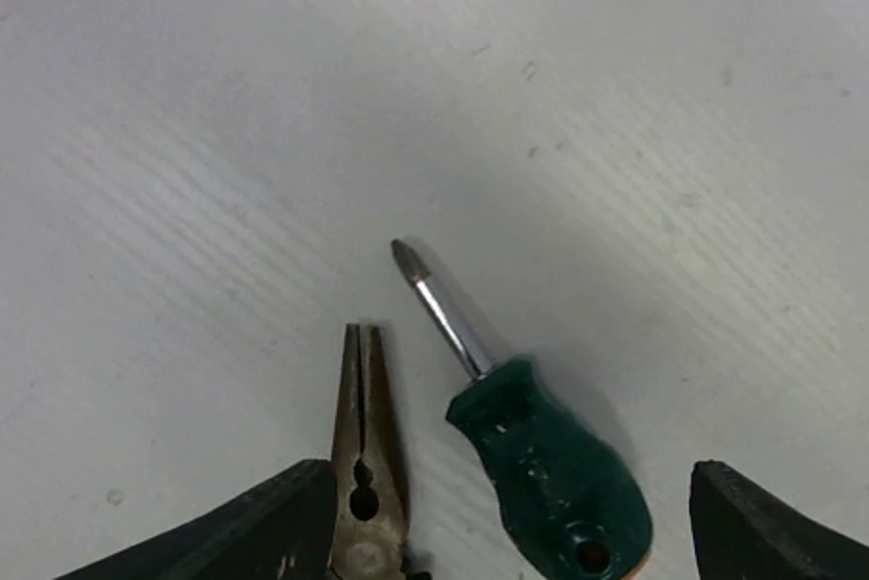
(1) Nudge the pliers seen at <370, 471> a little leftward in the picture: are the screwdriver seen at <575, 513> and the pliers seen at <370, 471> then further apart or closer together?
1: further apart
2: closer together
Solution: 1
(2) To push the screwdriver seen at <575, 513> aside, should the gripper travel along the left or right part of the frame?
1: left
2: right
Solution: 2
